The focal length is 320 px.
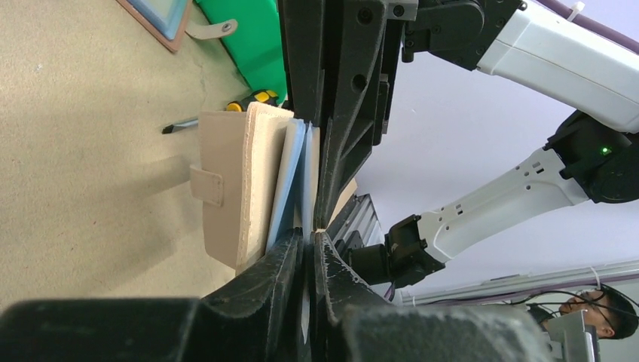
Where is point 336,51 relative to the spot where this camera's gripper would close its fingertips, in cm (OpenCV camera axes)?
(1.4, -9.5, 2.5)

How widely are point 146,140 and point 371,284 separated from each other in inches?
15.55

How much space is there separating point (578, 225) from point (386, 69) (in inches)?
28.84

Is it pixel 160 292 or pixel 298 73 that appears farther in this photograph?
pixel 160 292

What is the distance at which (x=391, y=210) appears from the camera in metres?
0.81

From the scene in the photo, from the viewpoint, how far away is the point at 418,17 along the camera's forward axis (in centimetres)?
22.8

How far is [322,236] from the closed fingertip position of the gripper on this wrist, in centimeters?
2.1

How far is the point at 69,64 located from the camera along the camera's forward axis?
0.21 m

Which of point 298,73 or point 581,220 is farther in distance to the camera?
point 581,220

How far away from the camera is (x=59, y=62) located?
20.1 centimetres

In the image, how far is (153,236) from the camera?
229 mm

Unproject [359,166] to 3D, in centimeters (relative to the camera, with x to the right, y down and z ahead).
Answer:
(2.3, -1.2, 21.7)

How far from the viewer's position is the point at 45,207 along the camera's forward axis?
0.17m

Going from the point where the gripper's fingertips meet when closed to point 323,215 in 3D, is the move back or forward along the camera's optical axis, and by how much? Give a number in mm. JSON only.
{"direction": "forward", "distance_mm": 23}

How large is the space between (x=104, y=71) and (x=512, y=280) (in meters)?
0.87

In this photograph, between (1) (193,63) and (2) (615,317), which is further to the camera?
(2) (615,317)

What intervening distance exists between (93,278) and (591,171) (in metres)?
0.45

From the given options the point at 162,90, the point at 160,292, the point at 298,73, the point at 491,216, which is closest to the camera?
the point at 298,73

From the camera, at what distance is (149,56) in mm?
273

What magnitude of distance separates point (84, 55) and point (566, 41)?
1.174 ft

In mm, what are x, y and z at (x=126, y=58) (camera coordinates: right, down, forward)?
(-154, -97, 249)

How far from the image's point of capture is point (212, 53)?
362 millimetres

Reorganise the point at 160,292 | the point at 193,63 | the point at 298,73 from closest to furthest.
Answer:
the point at 298,73 → the point at 160,292 → the point at 193,63

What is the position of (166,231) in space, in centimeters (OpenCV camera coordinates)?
(-11.8, 3.6, 24.0)

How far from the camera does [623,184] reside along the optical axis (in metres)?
0.32

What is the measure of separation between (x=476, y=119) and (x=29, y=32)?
714 mm

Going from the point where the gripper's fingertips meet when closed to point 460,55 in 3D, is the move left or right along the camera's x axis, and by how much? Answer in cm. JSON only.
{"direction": "right", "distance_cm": 11.6}
